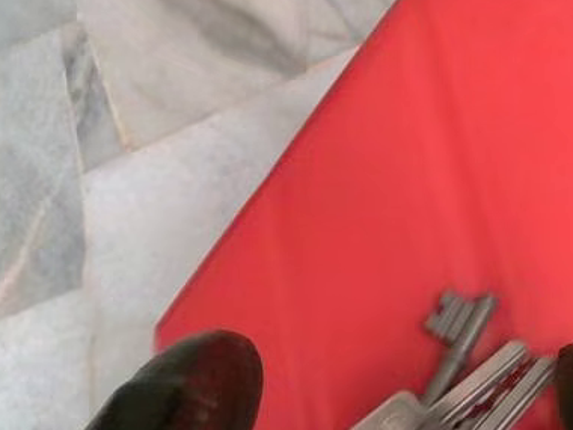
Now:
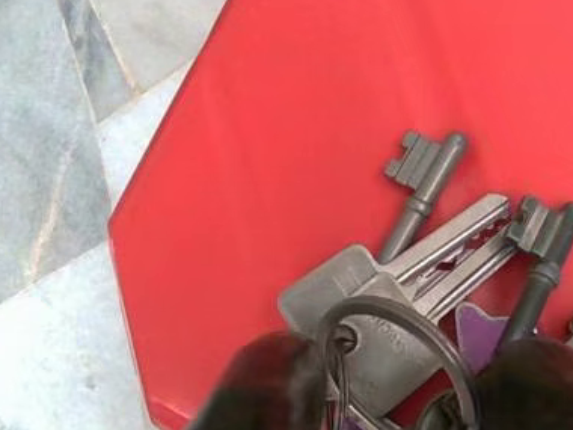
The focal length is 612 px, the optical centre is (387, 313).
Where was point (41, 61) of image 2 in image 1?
[35, 106]
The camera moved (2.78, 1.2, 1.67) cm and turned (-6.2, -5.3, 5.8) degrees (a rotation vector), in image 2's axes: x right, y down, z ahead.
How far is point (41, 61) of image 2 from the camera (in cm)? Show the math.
Match in image 1: (35, 106)
Lens distortion: small
Corrected for the turn = (35, 106) rotated by (6.2, 5.3, -5.8) degrees = (73, 76)
Shift in x = 73 − 41 = 32 px
Pixels from centre = 73 − 387 = -314 px
Depth = (focal length × move right − pixels from centre × move ahead) / shift = (612 × 2.78 − (-314) × 1.67) / 32 = (1701.36 − (-524.38)) / 32 = 2225.74 / 32 = 69.6 cm
